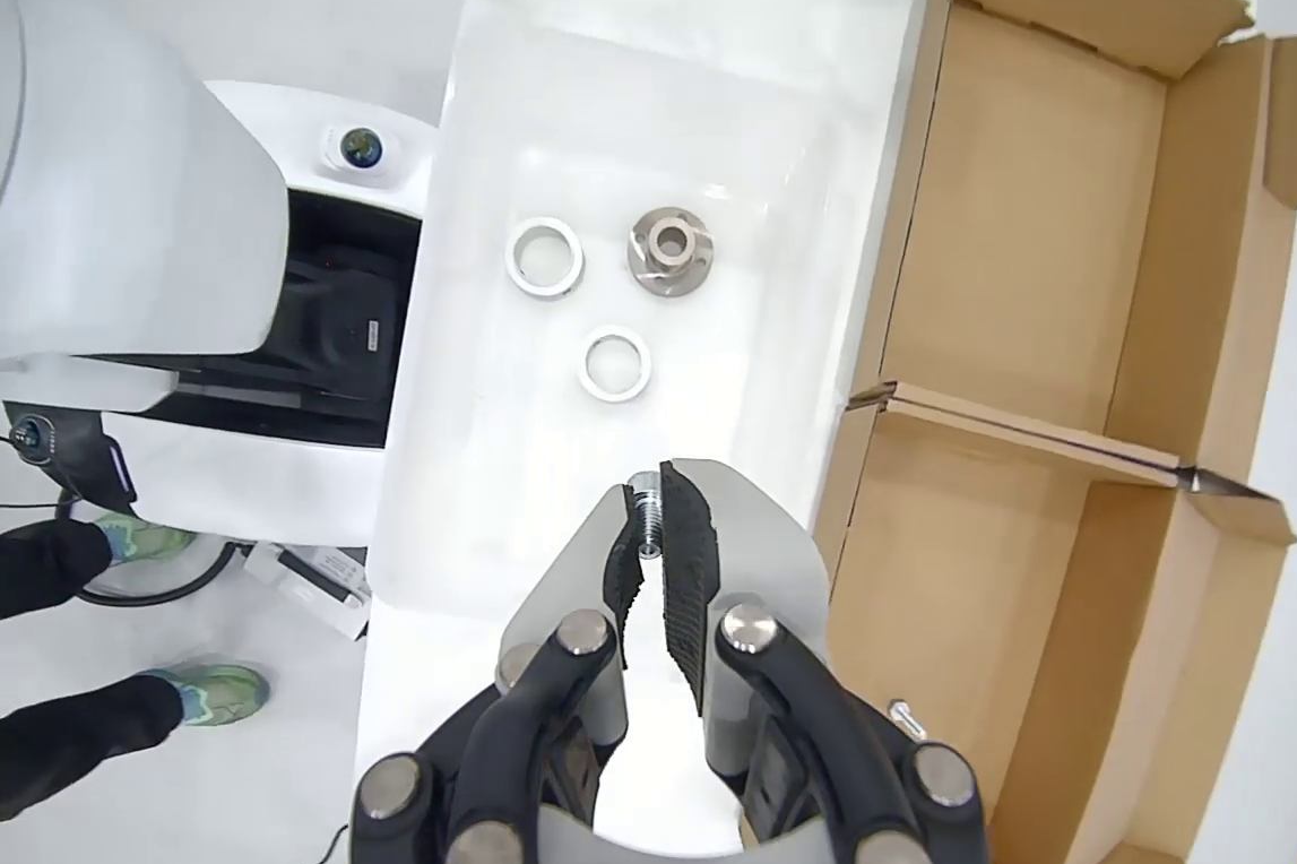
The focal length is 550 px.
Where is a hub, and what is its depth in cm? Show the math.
Position in the image: (673, 252)
Opposite edges: (670, 207), (670, 297)
Span in pixels = 297 - 207 = 90 px
True span ~ 5.5 cm
Distance from the camera = focal length * true span / span in pixels = 550 * 5.5 / 90 = 33.6 cm
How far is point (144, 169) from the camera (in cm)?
25.4
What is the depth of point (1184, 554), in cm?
39.5
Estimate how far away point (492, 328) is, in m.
0.36
